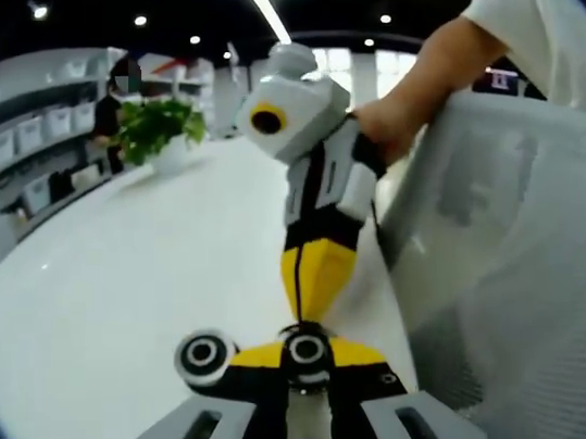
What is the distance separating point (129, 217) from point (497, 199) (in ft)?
1.843

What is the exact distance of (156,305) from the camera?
17.7 centimetres

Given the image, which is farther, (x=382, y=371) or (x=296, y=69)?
(x=296, y=69)

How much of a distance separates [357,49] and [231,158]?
4855 mm

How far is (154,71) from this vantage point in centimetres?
256.7

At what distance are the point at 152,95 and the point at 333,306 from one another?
12.175ft

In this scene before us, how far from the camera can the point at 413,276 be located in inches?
7.48

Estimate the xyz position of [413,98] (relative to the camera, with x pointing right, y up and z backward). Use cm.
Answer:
(12.0, 12.6, -18.9)

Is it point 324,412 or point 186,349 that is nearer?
point 324,412

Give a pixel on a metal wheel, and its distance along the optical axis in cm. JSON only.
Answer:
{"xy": [307, 349], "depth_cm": 11.7}

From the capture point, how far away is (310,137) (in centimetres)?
16.5

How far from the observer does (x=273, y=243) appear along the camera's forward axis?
26.0cm

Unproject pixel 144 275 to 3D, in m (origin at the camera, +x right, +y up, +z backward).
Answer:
(-0.171, -0.061, -0.220)

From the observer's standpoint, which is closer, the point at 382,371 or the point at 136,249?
the point at 382,371

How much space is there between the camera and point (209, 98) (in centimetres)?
386.0

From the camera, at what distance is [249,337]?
0.483 feet

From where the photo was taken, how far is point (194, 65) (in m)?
3.168

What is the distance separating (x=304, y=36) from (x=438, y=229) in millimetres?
5247
